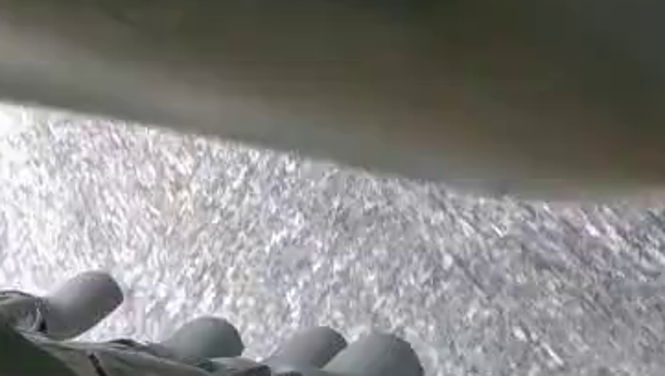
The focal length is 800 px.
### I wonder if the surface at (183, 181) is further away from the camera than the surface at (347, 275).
yes

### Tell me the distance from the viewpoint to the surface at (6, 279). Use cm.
107.1cm

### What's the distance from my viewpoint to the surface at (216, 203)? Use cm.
84.5cm

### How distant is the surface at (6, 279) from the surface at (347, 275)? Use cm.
57.4cm

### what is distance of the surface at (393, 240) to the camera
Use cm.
71.2cm

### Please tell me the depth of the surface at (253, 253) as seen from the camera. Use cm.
80.9cm

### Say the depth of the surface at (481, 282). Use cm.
66.0cm

